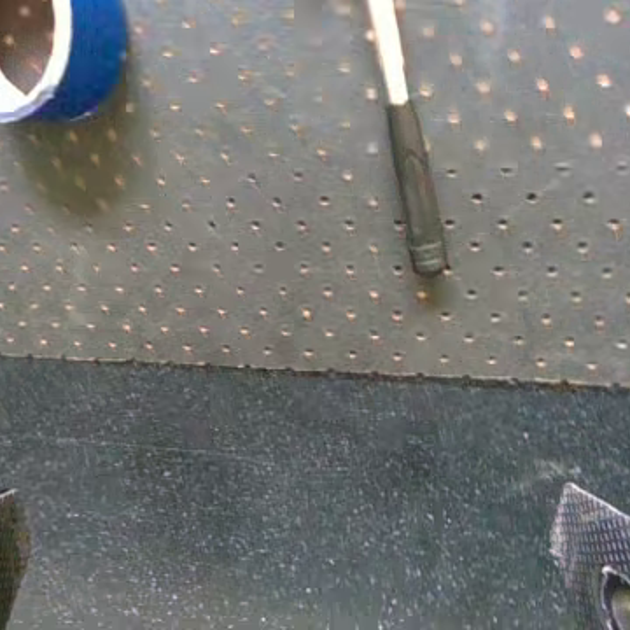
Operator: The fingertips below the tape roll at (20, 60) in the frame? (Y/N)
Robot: Y.
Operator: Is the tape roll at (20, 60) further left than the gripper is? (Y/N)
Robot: Y
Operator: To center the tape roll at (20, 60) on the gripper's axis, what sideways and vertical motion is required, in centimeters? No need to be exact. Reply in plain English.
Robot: In the gripper's frame, pointing the fingers straight at the tape roll at (20, 60) calls for a shift of 15 cm to the left and 5 cm up.
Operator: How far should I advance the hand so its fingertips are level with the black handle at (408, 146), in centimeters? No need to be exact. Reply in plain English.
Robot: The fingertips would draw level with the black handle at (408, 146) after a forward move of 21 cm.
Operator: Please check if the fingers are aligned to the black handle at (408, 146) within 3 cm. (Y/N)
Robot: N
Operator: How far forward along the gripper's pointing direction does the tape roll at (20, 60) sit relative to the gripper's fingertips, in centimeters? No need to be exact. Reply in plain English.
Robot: In the pointing direction, the distance still to close between the jaws and the tape roll at (20, 60) is 26 cm.
